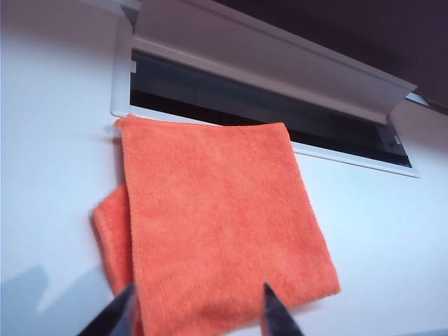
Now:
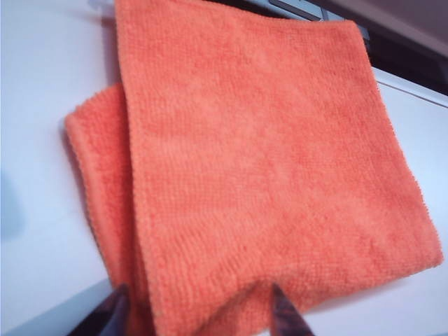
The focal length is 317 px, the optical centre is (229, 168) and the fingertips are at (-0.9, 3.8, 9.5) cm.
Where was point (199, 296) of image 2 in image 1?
[169, 315]
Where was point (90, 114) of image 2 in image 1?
[107, 207]
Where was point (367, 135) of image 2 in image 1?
[290, 202]
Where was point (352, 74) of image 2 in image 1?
[281, 160]
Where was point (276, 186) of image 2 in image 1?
[223, 243]
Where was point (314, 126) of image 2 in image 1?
[253, 198]
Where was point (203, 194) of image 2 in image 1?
[174, 252]
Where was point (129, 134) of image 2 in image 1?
[130, 218]
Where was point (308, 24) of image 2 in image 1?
[250, 128]
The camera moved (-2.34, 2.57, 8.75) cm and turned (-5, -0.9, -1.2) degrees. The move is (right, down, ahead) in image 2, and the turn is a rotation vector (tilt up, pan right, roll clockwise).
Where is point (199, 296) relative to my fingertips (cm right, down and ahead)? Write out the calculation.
In image 1: (169, 315)
Lens distortion: small
Without the rotation = (169, 315) rotated by (5, 0.9, 1.2) degrees = (173, 281)
Shift in x = 173 − 199 = -26 px
Pixels from centre = 173 − 229 = -56 px
Depth = (focal length × move right − pixels from centre × move ahead) ÷ shift = (317 × (-2.34) − (-56) × 8.75) ÷ (-26) = (-741.78 − (-490)) ÷ (-26) = -251.78 ÷ (-26) = 9.7 cm
Right of the camera = (x − centre x) × depth ÷ focal length = (199 − 229) × 9.7 ÷ 317 = -0.9 cm
Down from the camera = (y − centre y) × depth ÷ focal length = (296 − 168) × 9.7 ÷ 317 = 3.9 cm
From the fingertips = (right, down, depth) − fingertips = (-0.9, 3.9, 9.7) − (-0.9, 3.8, 9.5) = (0.0, 0.1, 0.2) cm
If I closed now, would that point be between the fingertips? yes
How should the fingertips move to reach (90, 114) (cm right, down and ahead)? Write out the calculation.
In image 1: (107, 207)
Lens distortion: small
Without the rotation = (107, 207) rotated by (5, 0.9, 1.2) degrees = (113, 177)
Shift in y = 177 − 114 = 63 px
Pixels from centre = 177 − 168 = 9 px
Depth = (focal length × move down − pixels from centre × move ahead) ÷ shift = (317 × 2.57 − 9 × 8.75) ÷ 63 = (814.69 − 78.75) ÷ 63 = 735.94 ÷ 63 = 11.7 cm
Right of the camera = (x − centre x) × depth ÷ focal length = (90 − 229) × 11.7 ÷ 317 = -5.1 cm
Down from the camera = (y − centre y) × depth ÷ focal length = (114 − 168) × 11.7 ÷ 317 = -2.0 cm
From the fingertips = (right, down, depth) − fingertips = (-5.1, -2.0, 11.7) − (-0.9, 3.8, 9.5) = (-4.2, -5.8, 2.2) cm
If I closed now, would that point be between the fingertips? no
